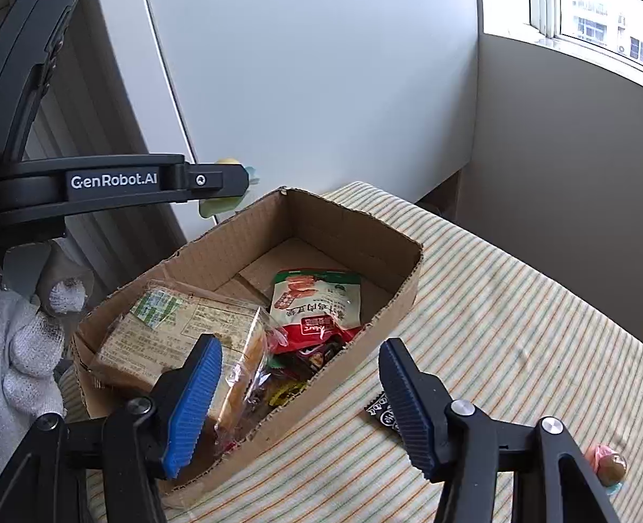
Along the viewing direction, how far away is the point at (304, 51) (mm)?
Roughly 300 millimeters from the viewpoint.
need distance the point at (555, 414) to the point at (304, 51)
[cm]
That's roughly 41.0 centimeters.
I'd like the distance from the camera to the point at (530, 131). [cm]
54.4 centimeters, roughly.
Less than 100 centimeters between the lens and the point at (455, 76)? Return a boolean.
true
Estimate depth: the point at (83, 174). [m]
I'd estimate 0.078 meters.
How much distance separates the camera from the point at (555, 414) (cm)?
Somewhere near 18.4 centimeters.
